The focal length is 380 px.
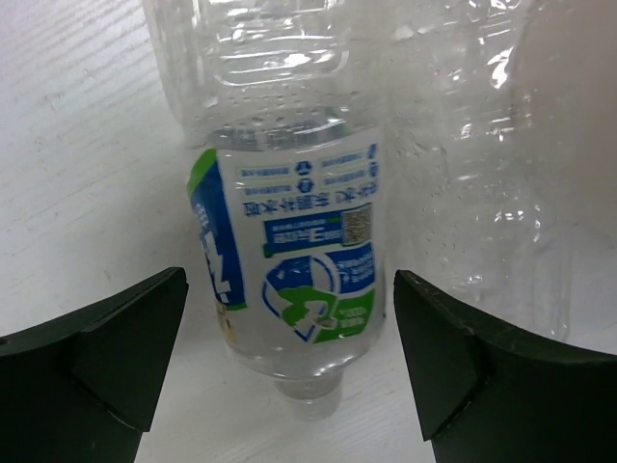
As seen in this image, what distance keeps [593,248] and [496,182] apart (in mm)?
86

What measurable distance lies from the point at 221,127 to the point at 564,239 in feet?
0.648

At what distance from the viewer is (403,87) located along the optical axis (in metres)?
0.162

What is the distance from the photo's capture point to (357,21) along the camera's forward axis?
5.85 inches

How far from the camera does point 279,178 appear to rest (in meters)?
0.110

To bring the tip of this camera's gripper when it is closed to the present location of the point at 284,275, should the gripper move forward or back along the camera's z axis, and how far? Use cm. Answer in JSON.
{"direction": "back", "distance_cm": 3.0}

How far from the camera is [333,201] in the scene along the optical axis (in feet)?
0.380

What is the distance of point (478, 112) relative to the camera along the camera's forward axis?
174 millimetres

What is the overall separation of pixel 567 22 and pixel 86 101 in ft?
0.668

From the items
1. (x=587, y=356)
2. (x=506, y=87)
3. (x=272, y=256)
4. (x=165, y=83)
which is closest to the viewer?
(x=587, y=356)

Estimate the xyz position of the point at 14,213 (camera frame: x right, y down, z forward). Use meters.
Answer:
(-0.118, -0.009, 0.154)

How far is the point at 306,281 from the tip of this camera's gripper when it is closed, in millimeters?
29

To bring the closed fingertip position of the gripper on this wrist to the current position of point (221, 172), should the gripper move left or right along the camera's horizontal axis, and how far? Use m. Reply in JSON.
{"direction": "left", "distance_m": 0.017}

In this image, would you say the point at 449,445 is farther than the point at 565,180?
No

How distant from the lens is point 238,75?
149 millimetres

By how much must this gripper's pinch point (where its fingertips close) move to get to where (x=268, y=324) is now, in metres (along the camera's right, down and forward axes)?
(-0.006, 0.013, -0.023)

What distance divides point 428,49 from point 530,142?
73 millimetres

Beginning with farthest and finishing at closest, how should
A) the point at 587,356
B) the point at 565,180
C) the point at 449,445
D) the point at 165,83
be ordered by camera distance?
the point at 565,180
the point at 165,83
the point at 449,445
the point at 587,356

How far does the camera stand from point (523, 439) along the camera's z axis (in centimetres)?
6.5

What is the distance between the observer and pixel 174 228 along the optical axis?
169mm

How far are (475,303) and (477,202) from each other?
0.212 ft

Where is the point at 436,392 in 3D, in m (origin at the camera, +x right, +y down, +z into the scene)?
(0.036, 0.042, 0.101)

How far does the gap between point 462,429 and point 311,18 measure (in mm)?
145

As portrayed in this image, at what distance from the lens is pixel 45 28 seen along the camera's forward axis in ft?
0.433

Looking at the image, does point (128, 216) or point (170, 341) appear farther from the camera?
point (128, 216)

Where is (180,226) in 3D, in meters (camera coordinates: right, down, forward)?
(-0.054, -0.004, 0.169)

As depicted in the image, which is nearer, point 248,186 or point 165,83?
point 248,186
